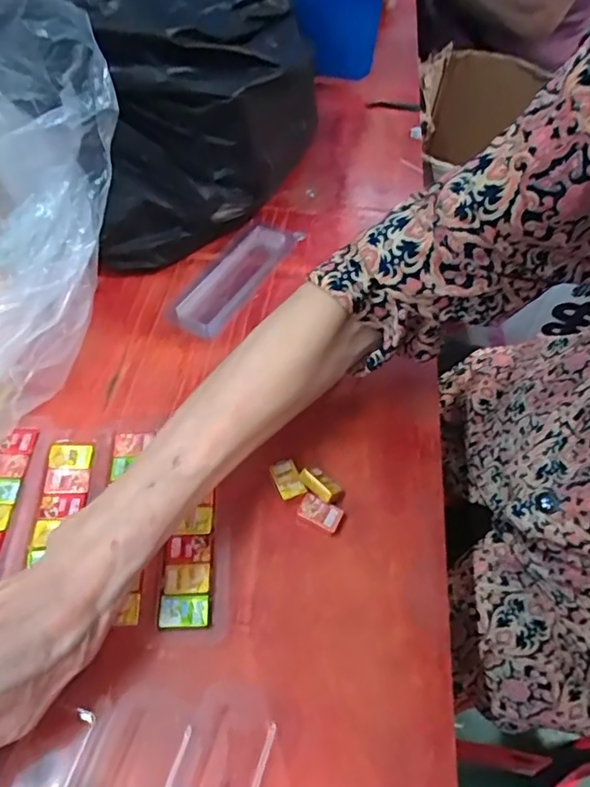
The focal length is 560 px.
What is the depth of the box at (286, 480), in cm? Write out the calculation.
Edge pixels: (279, 461), (296, 498)
True size ≈ 2.6 cm
Size in pixels = sqrt((296 - 279)^2 + (498 - 461)^2) = 41 px
Distance = focal length * true size / size in pixels = 560 * 2.6 / 41 = 35.5 cm
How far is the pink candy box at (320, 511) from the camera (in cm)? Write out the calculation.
Edge pixels: (300, 503), (340, 523)
True size ≈ 2.8 cm
Size in pixels = sqrt((340 - 300)^2 + (523 - 503)^2) = 45 px
Distance = focal length * true size / size in pixels = 560 * 2.8 / 45 = 34.8 cm
